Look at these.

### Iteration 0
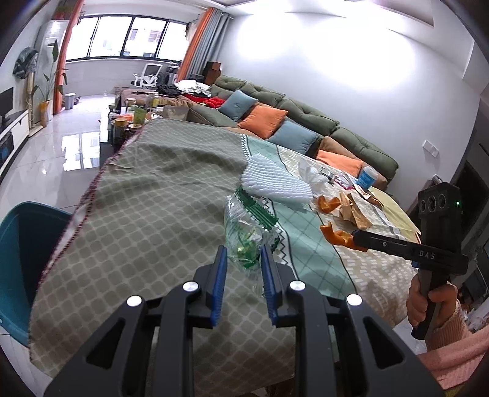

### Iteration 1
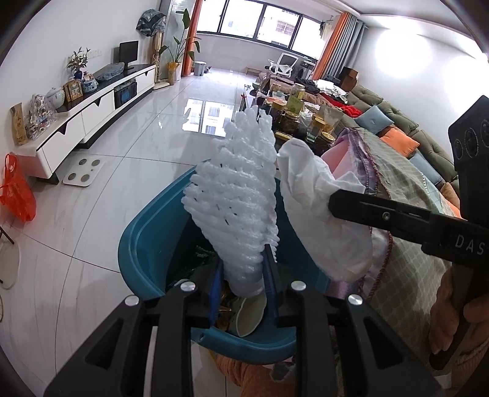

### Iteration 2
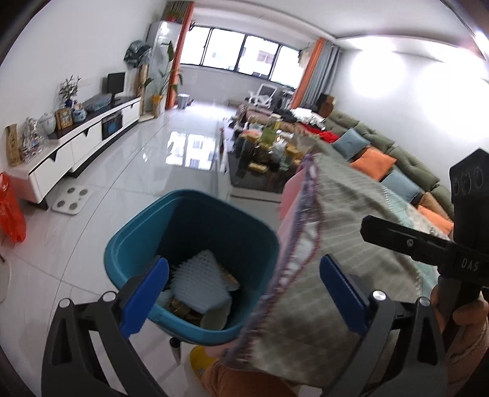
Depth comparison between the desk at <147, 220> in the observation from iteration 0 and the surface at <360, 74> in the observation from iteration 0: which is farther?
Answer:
The surface at <360, 74> in the observation from iteration 0.
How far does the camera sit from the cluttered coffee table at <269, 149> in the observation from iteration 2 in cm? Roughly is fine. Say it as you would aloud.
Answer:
One hundred five centimetres.
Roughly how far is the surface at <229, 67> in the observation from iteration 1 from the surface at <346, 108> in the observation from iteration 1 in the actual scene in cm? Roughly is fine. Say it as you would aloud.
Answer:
Two hundred eighty-nine centimetres.
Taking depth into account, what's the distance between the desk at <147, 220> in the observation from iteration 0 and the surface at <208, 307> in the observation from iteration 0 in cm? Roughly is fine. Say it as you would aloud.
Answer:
Eleven centimetres.
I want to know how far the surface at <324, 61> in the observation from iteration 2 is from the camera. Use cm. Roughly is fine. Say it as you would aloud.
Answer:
Two hundred fifty-two centimetres.
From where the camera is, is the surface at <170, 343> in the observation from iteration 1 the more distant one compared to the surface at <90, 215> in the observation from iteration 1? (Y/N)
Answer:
N.
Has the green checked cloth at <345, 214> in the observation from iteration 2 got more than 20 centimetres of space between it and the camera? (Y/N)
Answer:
Y.
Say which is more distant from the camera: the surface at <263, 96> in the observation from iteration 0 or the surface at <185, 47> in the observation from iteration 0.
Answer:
The surface at <185, 47> in the observation from iteration 0.
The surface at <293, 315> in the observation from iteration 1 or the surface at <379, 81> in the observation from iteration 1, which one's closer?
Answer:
The surface at <293, 315> in the observation from iteration 1.
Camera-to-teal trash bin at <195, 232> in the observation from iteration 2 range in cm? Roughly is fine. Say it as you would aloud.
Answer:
Thirty-one centimetres.
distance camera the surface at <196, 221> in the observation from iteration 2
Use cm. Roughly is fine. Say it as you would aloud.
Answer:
Thirty centimetres.
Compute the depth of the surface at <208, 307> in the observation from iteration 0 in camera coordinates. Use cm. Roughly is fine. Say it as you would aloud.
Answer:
Six centimetres.
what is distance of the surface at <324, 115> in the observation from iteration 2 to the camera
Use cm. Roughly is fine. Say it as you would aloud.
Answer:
Two hundred eighty-six centimetres.
